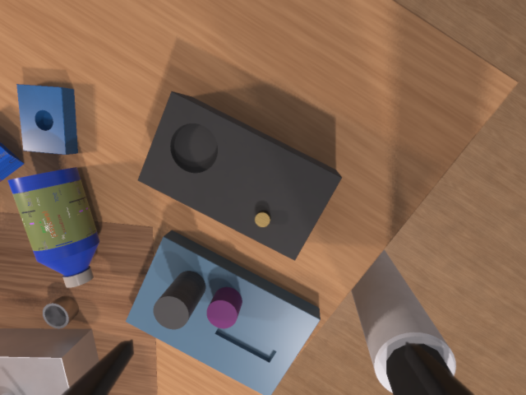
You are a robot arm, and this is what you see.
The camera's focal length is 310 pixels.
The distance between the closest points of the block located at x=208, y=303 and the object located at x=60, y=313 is 0.08 m.
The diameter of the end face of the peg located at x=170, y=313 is 0.04 m.
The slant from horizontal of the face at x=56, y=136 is 0°.
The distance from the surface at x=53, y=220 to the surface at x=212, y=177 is 0.18 m.
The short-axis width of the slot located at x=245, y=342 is 0.02 m.
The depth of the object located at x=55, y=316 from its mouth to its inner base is 0.02 m.
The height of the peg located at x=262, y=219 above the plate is 0.01 m.
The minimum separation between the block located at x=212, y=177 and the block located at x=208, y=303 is 0.06 m.
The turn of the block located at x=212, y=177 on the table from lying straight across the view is 26°.
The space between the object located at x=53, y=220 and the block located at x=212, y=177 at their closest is 0.09 m.
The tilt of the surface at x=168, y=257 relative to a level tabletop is 0°.
